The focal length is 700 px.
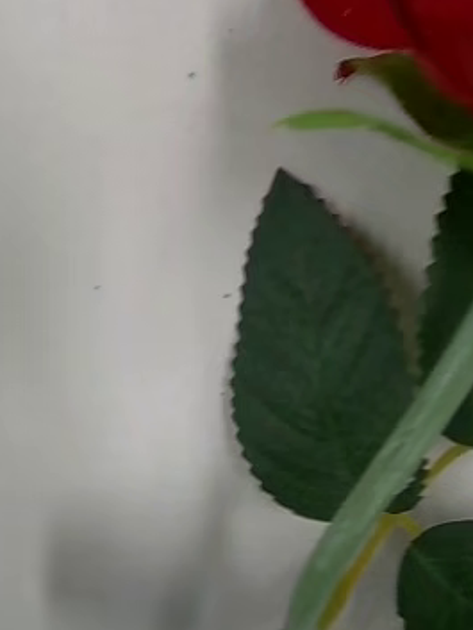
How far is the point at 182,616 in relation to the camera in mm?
130

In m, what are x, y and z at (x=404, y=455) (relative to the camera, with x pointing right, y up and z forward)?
(0.027, -0.022, 0.113)

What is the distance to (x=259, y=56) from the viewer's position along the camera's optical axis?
0.108 m

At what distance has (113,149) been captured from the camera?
111mm

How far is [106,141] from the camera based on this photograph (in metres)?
0.111

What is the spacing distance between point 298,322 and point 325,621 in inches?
2.21

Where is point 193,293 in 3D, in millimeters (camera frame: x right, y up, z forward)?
(-7, 4, 117)

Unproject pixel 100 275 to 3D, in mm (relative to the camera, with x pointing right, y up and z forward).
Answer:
(-22, 7, 116)

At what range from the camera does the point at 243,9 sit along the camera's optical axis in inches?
4.18

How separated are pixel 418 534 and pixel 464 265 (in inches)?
1.94

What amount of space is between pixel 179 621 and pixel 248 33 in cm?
10.3

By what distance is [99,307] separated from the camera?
117 millimetres

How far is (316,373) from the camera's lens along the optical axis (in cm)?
11.7

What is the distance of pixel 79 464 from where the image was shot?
0.124 m

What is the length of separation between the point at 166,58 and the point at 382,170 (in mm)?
39

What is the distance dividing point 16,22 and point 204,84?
3.1 centimetres

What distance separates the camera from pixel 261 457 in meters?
0.119
